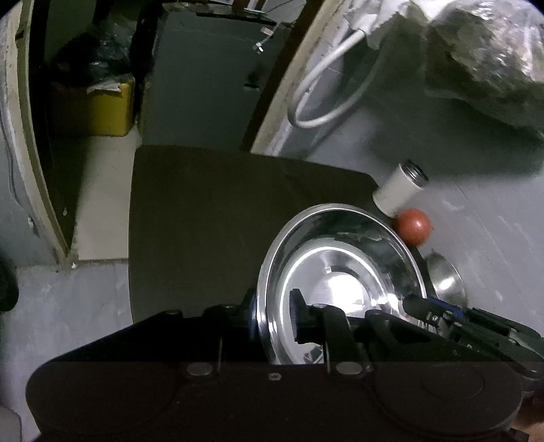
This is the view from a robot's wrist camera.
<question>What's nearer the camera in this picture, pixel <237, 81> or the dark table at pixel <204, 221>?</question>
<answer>the dark table at pixel <204, 221></answer>
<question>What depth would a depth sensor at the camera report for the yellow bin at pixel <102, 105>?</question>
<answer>1040 mm</answer>
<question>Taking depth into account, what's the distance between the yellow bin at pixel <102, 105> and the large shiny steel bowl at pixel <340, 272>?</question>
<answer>1527 mm</answer>
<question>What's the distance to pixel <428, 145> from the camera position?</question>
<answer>417 mm</answer>
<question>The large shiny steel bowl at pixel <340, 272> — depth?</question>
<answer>196 mm</answer>
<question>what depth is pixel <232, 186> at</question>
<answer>335 mm</answer>
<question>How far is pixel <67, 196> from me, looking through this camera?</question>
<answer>931 mm</answer>
